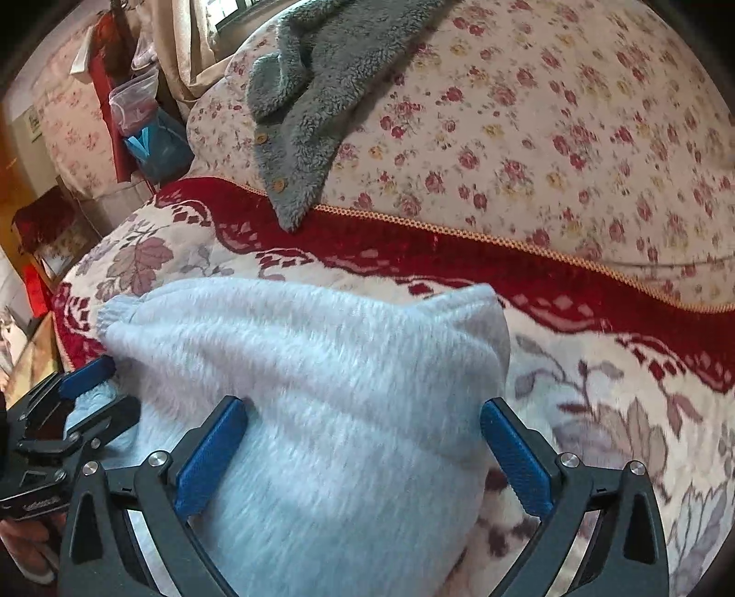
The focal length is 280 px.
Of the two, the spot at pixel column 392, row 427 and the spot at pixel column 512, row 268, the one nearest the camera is the spot at pixel column 392, row 427.
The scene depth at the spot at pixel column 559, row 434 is 16.2 cm.
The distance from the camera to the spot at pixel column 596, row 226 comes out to 25.4 cm.
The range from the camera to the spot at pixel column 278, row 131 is 43.3 cm.
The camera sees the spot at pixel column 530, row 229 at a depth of 30.5 cm.
